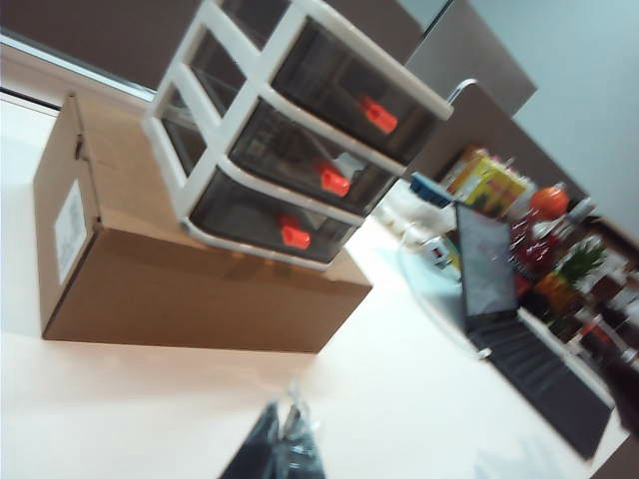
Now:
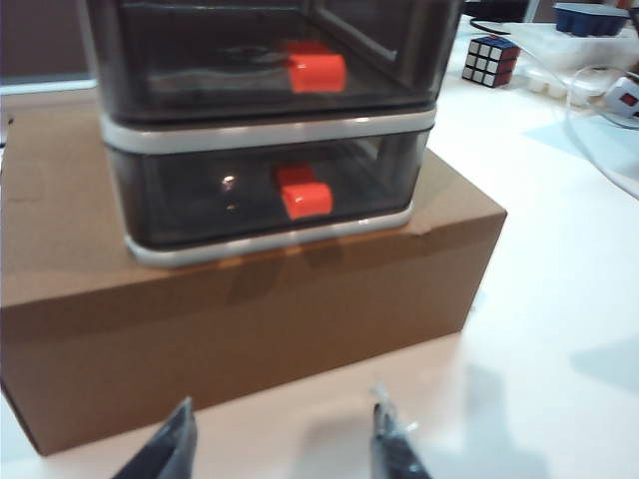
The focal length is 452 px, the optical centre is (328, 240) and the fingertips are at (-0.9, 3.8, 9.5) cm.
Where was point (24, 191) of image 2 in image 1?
[105, 158]
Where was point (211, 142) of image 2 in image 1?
[272, 191]
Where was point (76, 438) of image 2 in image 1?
[75, 334]
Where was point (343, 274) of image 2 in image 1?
[283, 287]
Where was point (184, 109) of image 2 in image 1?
[264, 169]
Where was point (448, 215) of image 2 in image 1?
[345, 276]
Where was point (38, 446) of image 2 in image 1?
[47, 330]
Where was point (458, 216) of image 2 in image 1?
[350, 279]
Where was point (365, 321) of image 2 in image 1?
[276, 323]
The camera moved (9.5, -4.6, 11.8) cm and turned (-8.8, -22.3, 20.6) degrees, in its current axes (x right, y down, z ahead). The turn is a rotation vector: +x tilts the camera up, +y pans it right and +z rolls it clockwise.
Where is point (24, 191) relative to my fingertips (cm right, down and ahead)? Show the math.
Same point in image 1: (105, 158)
Lens distortion: small
Without the rotation = (105, 158) rotated by (8.8, 22.3, -20.6) degrees = (266, 146)
Shift in x = 266 - 24 = 242 px
Pixels from centre = 266 - 328 = -62 px
Depth = (focal length · move right - pixels from centre · move ahead) / shift = (452 · 9.5 - (-62) · 11.8) / 242 = (4294 - (-731.6)) / 242 = 5025.6 / 242 = 20.8 cm
Right of the camera = (x - centre x) · depth / focal length = (24 - 328) · 20.8 / 452 = -14.0 cm
Down from the camera = (y - centre y) · depth / focal length = (191 - 240) · 20.8 / 452 = -2.3 cm
Offset = (right, down, depth) - fingertips = (-14.0, -2.3, 20.8) - (-0.9, 3.8, 9.5) = (-13.1, -6.1, 11.3) cm
Is that point where the fingertips would close? no
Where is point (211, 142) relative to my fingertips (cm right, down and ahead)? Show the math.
Same point in image 1: (272, 191)
Lens distortion: small
Without the rotation = (272, 191) rotated by (8.8, 22.3, -20.6) degrees = (421, 110)
Shift in x = 421 - 211 = 210 px
Pixels from centre = 421 - 328 = 93 px
Depth = (focal length · move right - pixels from centre · move ahead) / shift = (452 · 9.5 - 93 · 11.8) / 210 = (4294 - 1097.4) / 210 = 3196.6 / 210 = 15.2 cm
Right of the camera = (x - centre x) · depth / focal length = (211 - 328) · 15.2 / 452 = -3.9 cm
Down from the camera = (y - centre y) · depth / focal length = (142 - 240) · 15.2 / 452 = -3.3 cm
Offset = (right, down, depth) - fingertips = (-3.9, -3.3, 15.2) - (-0.9, 3.8, 9.5) = (-3.0, -7.1, 5.7) cm
Is that point where the fingertips would close? no
